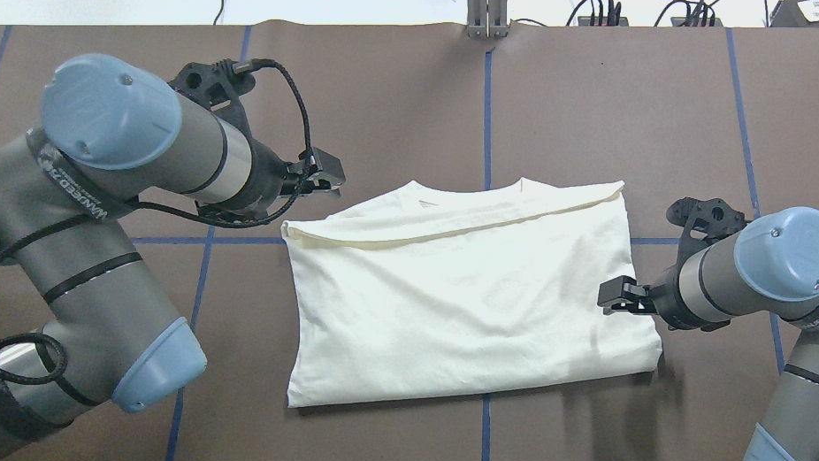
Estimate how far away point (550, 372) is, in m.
0.81
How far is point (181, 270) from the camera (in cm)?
87.9
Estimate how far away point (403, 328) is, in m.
0.83
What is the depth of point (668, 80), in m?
1.01
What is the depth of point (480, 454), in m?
0.79
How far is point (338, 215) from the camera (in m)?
0.90
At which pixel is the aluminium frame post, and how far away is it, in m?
(486, 17), 0.991 m
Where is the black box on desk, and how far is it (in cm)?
(787, 12), 112.3 cm
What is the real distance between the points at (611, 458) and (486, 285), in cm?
28.6
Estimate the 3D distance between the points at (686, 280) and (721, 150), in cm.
43.6
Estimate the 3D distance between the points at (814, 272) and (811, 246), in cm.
2.1
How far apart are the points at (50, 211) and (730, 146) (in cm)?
87.9
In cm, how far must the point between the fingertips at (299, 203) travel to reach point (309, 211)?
18.7
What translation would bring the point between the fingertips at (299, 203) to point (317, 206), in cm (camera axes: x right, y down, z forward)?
-3.4, -2.9, 18.7
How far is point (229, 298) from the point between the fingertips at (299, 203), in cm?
21.8
